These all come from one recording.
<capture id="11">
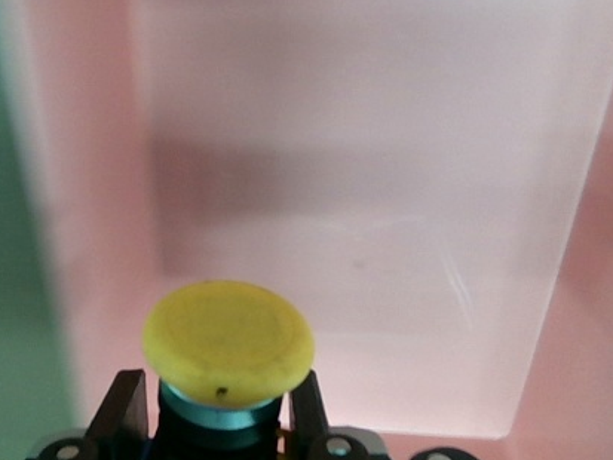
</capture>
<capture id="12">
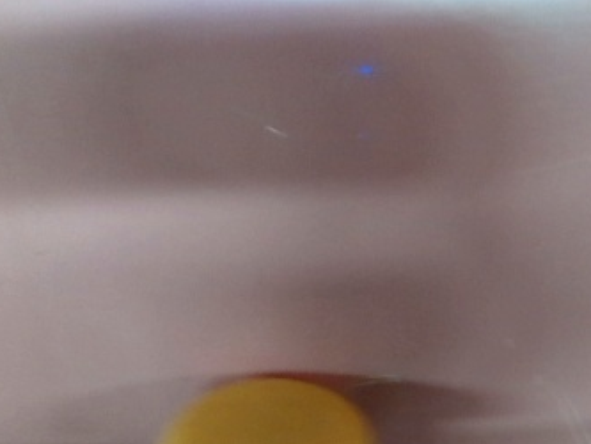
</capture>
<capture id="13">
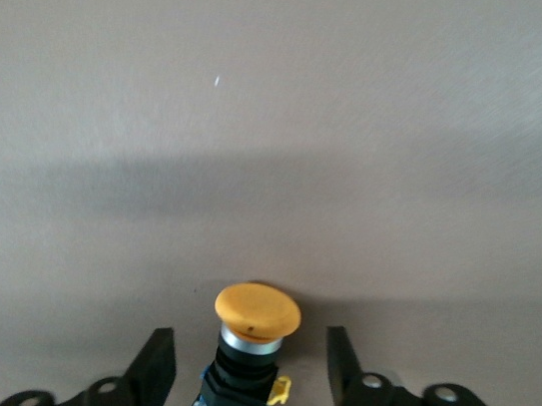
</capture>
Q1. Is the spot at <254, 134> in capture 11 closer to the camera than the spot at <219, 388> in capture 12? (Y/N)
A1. N.

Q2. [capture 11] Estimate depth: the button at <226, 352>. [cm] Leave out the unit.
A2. 13.1

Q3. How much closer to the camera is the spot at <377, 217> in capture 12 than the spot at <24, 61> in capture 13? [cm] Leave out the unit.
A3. 6.3

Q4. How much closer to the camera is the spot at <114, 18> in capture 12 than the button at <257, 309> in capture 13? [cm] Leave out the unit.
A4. 3.8

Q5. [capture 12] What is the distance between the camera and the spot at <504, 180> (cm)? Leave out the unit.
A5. 12.8

